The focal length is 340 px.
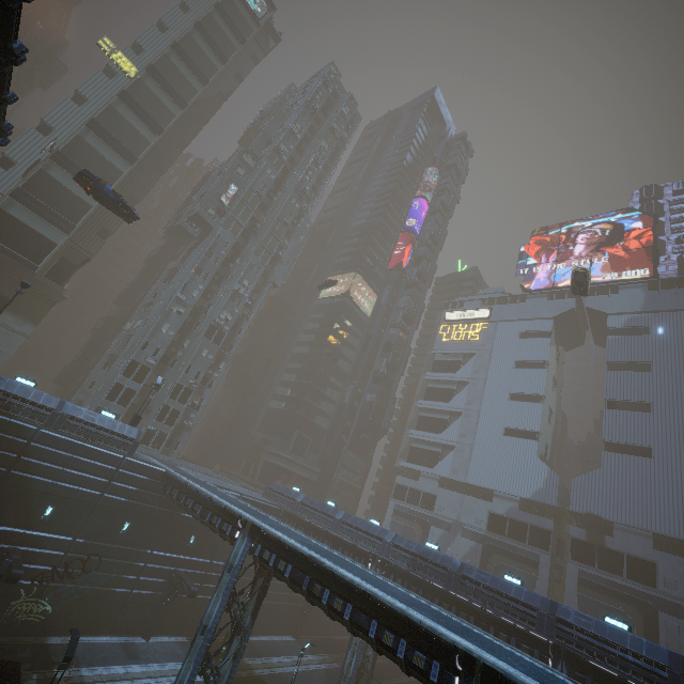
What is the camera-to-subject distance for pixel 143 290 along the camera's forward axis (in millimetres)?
55375

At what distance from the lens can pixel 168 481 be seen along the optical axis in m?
29.3

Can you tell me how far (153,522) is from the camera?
28578mm

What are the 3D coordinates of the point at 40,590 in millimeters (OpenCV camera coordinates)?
(-20429, 16813, 23141)

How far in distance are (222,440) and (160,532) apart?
33.0 m

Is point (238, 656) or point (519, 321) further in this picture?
point (519, 321)

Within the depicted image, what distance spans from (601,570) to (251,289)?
56.8 meters

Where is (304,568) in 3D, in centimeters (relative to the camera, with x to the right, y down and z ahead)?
(-186, 1109, 1678)

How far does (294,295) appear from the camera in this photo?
249 feet

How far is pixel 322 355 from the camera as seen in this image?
210 ft

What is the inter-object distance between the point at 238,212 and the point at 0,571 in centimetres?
4535

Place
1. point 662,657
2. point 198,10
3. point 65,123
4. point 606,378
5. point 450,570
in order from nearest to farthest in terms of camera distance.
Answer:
point 662,657, point 450,570, point 65,123, point 606,378, point 198,10

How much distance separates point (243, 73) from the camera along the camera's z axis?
5797cm

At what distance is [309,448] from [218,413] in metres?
20.5

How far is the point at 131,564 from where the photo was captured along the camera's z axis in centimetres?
2717

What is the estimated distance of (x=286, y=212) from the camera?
188 ft

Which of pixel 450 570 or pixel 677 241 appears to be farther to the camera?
pixel 677 241

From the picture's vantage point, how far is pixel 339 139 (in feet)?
228

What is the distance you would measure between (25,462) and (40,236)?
2605cm

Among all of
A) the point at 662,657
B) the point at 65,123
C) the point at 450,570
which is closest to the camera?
the point at 662,657

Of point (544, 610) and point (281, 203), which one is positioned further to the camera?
point (281, 203)

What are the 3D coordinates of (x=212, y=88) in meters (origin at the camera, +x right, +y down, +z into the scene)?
(-20.43, -39.94, 53.81)

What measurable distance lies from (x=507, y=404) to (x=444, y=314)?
24.8m
